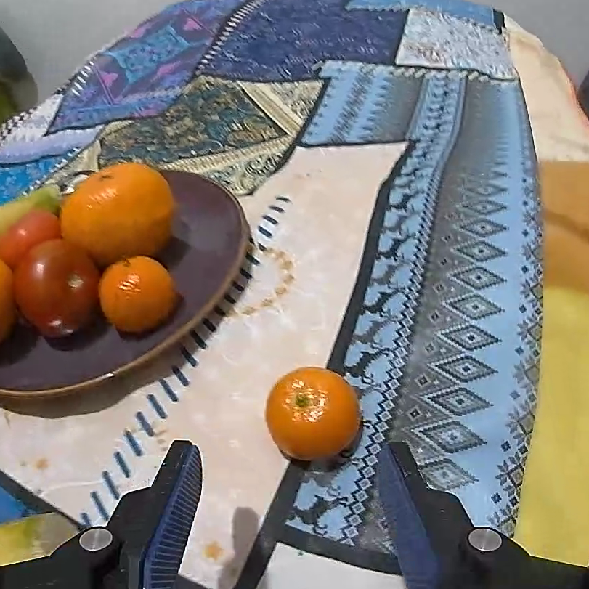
> Viewed from the camera, which direction does the small mandarin near (138, 293) move if it trades places with the loose mandarin near (312, 413): right or left?
right
> Which way should a wrist camera swing, left or right, to re-center its view from the small mandarin near (138, 293) to the loose mandarin near (312, 413)?
right
